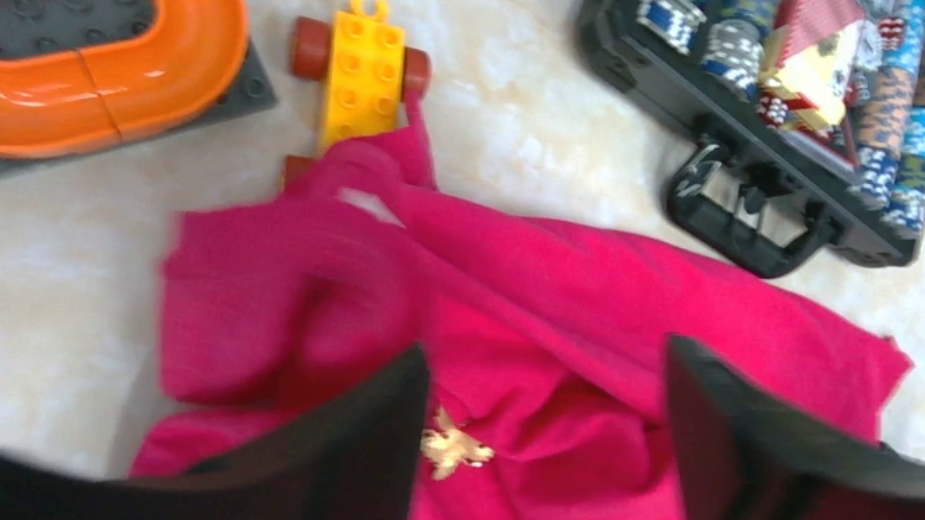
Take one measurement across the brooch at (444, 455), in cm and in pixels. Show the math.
Real span ≈ 2.3 cm
Opposite edges: (433, 470), (463, 434)
Span in the image = √((463 − 433)² + (470 − 434)²) = 47 px
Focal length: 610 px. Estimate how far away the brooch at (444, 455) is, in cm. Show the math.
Depth = focal length × real span / span in the image = 610 × 2.3 / 47 = 29.9 cm
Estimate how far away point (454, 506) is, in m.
0.31
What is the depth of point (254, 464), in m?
0.07
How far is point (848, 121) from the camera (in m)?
0.43
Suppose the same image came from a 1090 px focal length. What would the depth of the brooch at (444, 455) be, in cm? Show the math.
Depth = focal length × real span / span in the image = 1090 × 2.3 / 47 = 53.3 cm
